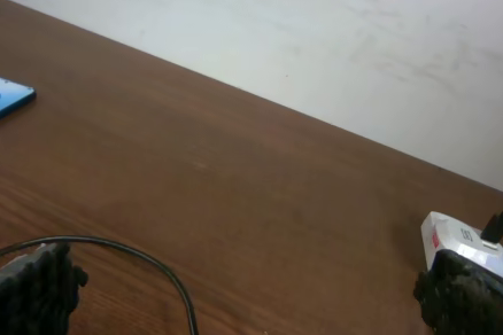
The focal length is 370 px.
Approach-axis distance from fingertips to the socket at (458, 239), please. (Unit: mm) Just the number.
199
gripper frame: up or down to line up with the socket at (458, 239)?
down
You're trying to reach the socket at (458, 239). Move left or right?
right
